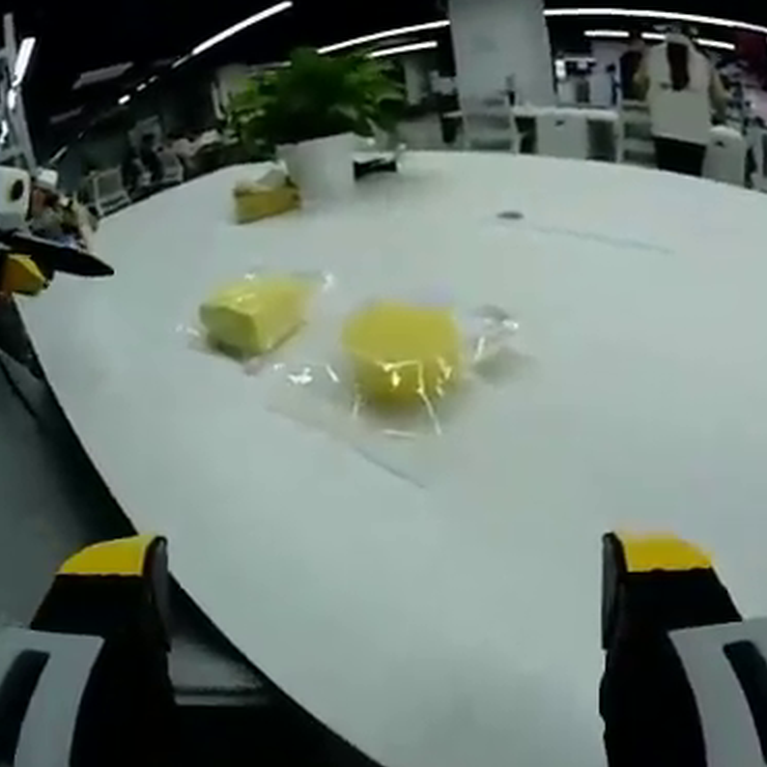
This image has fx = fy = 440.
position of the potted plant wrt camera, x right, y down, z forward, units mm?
-144, -465, 749

